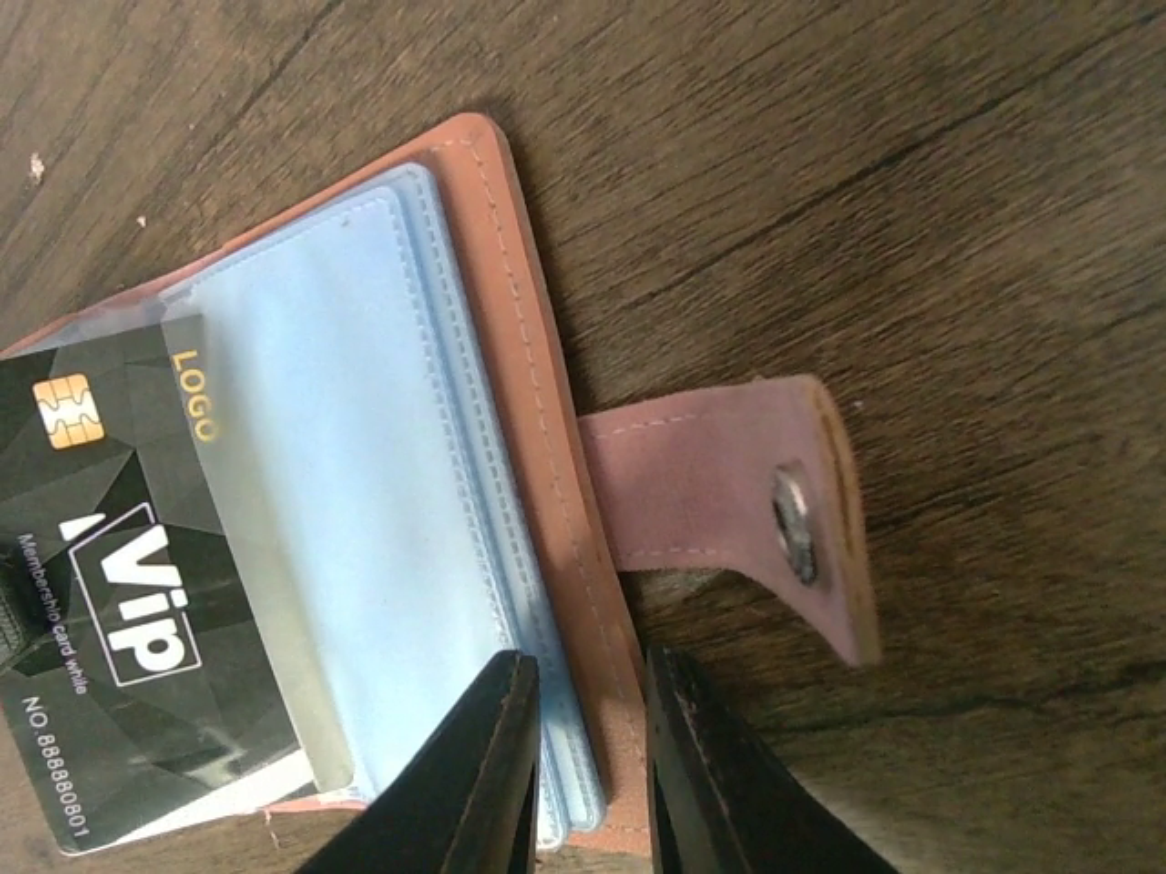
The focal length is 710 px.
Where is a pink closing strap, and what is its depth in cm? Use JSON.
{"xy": [685, 463], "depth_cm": 8.9}
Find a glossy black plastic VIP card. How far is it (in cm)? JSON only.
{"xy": [143, 705], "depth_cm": 12.6}
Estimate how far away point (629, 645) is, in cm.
9.6
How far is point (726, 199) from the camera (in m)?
0.081
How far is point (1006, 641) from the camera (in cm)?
7.6
